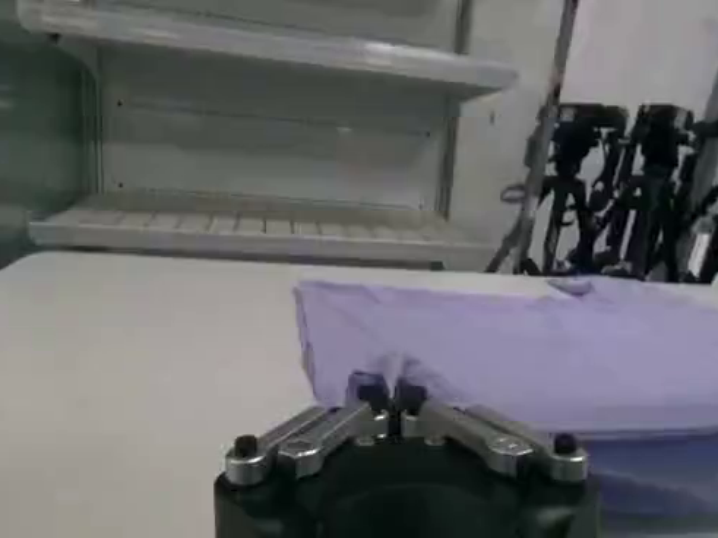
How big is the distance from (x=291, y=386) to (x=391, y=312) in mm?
161

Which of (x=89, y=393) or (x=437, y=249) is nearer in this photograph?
(x=89, y=393)

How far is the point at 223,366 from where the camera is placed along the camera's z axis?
0.35m

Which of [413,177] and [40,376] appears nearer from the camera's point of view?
[40,376]

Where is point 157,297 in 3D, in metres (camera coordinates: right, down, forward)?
(-0.190, 0.027, 0.454)

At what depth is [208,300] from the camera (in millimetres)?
462

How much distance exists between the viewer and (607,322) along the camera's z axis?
50.6cm

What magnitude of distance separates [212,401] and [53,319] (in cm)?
18.2

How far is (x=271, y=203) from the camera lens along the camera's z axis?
1.24 metres

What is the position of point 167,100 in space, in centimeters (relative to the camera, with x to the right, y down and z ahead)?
(-47.0, -41.4, 118.5)

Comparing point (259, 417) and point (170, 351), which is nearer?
point (259, 417)

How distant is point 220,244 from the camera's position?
95.0 cm

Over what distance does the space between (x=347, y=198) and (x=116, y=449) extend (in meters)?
1.11

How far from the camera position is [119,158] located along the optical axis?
47.31 inches

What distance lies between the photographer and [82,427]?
271mm

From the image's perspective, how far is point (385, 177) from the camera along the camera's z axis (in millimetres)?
1330

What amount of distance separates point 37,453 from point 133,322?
6.38 inches

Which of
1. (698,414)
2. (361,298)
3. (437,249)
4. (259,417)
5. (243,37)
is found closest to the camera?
(259,417)

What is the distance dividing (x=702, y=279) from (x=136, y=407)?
5.242 ft

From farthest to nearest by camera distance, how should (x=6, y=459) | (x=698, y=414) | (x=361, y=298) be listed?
1. (x=361, y=298)
2. (x=698, y=414)
3. (x=6, y=459)

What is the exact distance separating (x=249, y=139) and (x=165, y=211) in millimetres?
304

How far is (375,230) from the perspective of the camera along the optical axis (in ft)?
3.65

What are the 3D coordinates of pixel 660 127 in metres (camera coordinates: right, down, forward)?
(0.763, -0.357, 1.214)
